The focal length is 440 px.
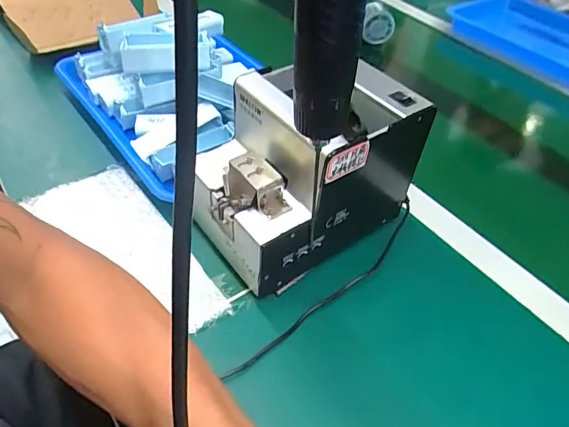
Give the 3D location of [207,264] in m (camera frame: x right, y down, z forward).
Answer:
(-0.073, 0.048, 0.411)

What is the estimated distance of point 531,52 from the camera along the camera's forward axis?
784 millimetres

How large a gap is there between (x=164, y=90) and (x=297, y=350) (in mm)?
331

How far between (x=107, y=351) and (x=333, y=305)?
19.6cm

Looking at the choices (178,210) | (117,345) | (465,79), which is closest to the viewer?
(178,210)

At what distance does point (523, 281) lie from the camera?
1.398 ft

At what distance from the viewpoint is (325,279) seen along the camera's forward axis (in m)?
0.40

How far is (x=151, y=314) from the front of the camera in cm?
28.3

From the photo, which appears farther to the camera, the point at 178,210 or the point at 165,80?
the point at 165,80

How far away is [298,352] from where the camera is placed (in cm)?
36.8

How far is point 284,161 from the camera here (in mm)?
378

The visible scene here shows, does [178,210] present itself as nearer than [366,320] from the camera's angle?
Yes

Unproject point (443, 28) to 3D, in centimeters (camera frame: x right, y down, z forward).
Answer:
(32.1, -37.2, 88.0)

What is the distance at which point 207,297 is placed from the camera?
0.39 m

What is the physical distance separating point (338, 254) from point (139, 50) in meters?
0.33

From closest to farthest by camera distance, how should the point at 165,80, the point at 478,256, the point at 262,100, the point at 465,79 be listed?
the point at 262,100, the point at 478,256, the point at 165,80, the point at 465,79

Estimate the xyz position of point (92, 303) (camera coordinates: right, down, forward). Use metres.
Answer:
(-0.122, 0.057, 0.277)

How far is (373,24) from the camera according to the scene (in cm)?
73.0

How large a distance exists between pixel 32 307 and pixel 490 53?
0.87 metres

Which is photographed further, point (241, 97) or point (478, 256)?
point (478, 256)

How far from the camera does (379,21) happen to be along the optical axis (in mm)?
724

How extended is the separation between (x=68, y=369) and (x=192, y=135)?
20.7 cm

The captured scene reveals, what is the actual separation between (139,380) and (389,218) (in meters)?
0.29
